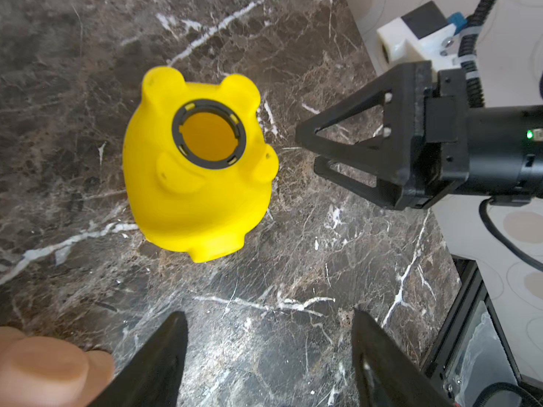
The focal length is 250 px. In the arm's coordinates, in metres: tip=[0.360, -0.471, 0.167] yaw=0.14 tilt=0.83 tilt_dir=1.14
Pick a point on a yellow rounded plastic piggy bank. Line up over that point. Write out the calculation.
Yellow rounded plastic piggy bank: at (192, 201)
Where the gripper would land: (181, 276)
Offset right in the picture ≈ -0.017 m, after correcting for the viewing angle (in raw pixels, the point is right of the landing spot)
Offset up in the picture ≈ 0.051 m
Picture right, in the arm's axes = (cos(yaw), sin(yaw)) = (cos(0.14), sin(0.14)) = (0.990, 0.140)
Picture up, in the arm's axes = (-sin(yaw), cos(yaw)) = (-0.140, 0.990)
Move = offset right × picture right + offset up × picture up = -0.017 × (0.990, 0.140) + 0.051 × (-0.140, 0.990) = (-0.024, 0.048) m
Target = tip + move = (0.360, -0.471) + (-0.024, 0.048) = (0.336, -0.423) m
Distance to move = √((-0.024)² + 0.048²) = 0.054 m
Lined up before moving (within 0.02 m)? 0.054 ≥ 0.02, so no
